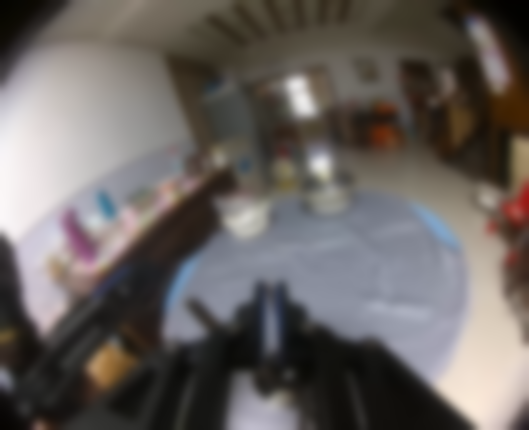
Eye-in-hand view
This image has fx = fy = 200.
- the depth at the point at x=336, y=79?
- approximately 3.38 metres
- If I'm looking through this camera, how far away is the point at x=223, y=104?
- approximately 2.62 metres
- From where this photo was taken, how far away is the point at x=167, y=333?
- approximately 0.44 metres
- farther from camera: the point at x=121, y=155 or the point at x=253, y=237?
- the point at x=121, y=155
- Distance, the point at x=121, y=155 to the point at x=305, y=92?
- approximately 4.29 metres
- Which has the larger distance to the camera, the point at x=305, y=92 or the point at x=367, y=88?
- the point at x=305, y=92
